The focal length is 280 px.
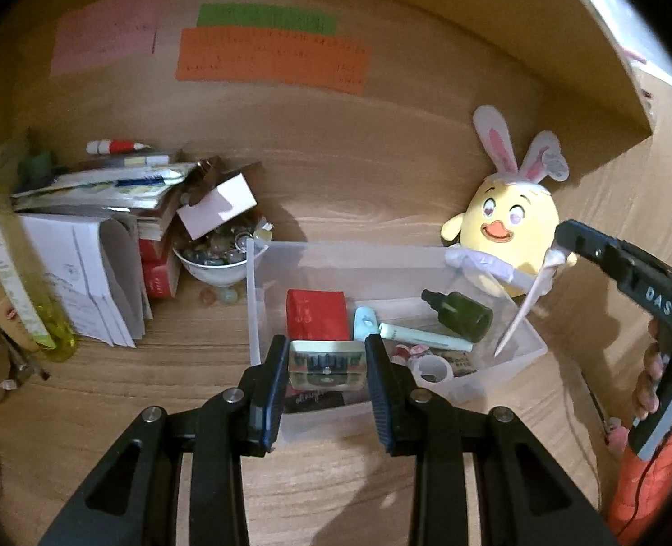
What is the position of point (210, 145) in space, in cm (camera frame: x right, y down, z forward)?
(-13.9, -14.3, 26.4)

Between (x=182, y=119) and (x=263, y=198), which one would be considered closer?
(x=182, y=119)

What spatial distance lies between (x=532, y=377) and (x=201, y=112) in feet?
1.636

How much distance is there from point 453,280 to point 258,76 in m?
0.341

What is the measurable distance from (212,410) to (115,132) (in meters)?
0.322

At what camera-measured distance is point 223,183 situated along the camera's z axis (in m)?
0.233

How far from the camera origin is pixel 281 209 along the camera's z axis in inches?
13.47

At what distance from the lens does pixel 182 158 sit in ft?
0.852

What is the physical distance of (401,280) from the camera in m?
0.319

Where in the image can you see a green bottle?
[462, 312]

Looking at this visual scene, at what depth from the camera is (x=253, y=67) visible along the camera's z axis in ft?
0.730

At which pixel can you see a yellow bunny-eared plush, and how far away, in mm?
[509, 234], 312 mm

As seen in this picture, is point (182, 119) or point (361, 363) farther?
point (182, 119)

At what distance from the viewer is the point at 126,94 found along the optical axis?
187mm

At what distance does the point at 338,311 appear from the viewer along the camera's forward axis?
0.262m

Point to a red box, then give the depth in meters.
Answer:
(314, 312), 0.253 meters

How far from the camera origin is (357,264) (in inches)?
11.14

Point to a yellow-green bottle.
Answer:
(16, 271)

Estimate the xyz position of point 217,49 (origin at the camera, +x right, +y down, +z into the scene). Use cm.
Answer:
(-12.0, -23.1, 19.6)

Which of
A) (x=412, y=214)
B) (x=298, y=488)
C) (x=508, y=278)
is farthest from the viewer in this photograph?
(x=412, y=214)

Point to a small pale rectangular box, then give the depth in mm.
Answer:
(327, 364), 122 mm

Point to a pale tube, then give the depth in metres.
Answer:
[422, 338], 0.268 metres

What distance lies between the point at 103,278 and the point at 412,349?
0.898 ft
